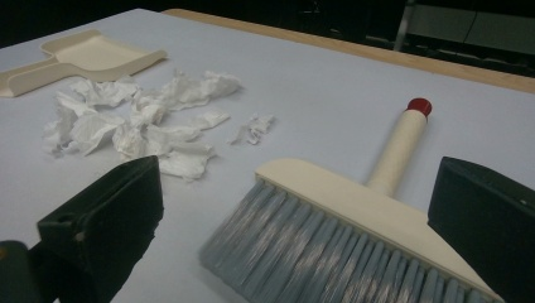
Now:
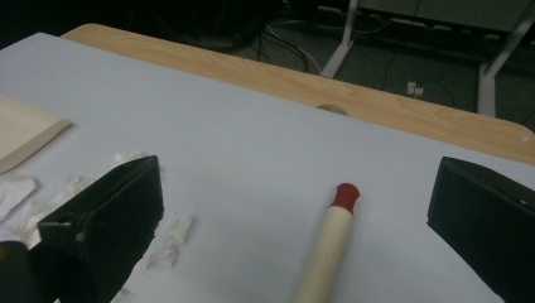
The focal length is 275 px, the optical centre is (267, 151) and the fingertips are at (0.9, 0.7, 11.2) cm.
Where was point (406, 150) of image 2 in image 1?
[475, 92]
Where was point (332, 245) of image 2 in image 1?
[409, 137]
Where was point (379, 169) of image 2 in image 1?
[447, 102]
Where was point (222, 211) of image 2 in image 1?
[299, 115]
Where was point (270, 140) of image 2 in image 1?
[341, 77]
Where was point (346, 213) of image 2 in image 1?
[421, 116]
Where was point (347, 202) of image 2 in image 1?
[422, 108]
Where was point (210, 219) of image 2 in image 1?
[288, 119]
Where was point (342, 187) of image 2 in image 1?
[415, 101]
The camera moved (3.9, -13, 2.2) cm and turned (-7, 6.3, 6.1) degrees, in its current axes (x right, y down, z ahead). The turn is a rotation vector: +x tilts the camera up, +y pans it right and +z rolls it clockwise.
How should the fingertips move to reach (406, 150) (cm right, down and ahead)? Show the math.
Match in image 1: (475, 92)
Lens distortion: small
Corrected for the turn = (475, 92) rotated by (7, -6.3, -6.1) degrees = (429, 42)
Disparity in y = 42 - 150 = -108 px
Pixels from centre = 42 - 151 = -109 px
Depth = (focal length × move down - pixels from centre × move ahead) / disparity = (275 × (-13) - (-109) × 2.2) / (-108) = (-3575 - (-239.8)) / (-108) = -3335.2 / (-108) = 30.9 cm
Right of the camera ≈ 15.8 cm
Down from the camera ≈ 0.0 cm
From the fingertips = (right, down, depth) - fingertips = (15.8, 0.0, 30.9) - (0.9, 0.7, 11.2) = (14.9, -0.7, 19.7) cm
Would closing now pinch that exact spot? no
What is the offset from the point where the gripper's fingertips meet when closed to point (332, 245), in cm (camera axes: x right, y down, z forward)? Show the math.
Match in image 1: (409, 137)
Lens distortion: small
Corrected for the turn = (409, 137) rotated by (7, -6.3, -6.1) degrees = (371, 91)
Disparity in y = 91 - 245 = -154 px
Pixels from centre = 91 - 151 = -60 px
Depth = (focal length × move down - pixels from centre × move ahead) / disparity = (275 × (-13) - (-60) × 2.2) / (-154) = (-3575 - (-132)) / (-154) = -3443 / (-154) = 22.4 cm
Right of the camera = (x - centre x) × depth / focal length = (332 - 267) × 22.4 / 275 = 5.3 cm
Down from the camera = (y - centre y) × depth / focal length = (245 - 151) × 22.4 / 275 = 7.7 cm
From the fingertips = (right, down, depth) - fingertips = (5.3, 7.7, 22.4) - (0.9, 0.7, 11.2) = (4.4, 7.0, 11.2) cm
Would closing now pinch that exact spot? no
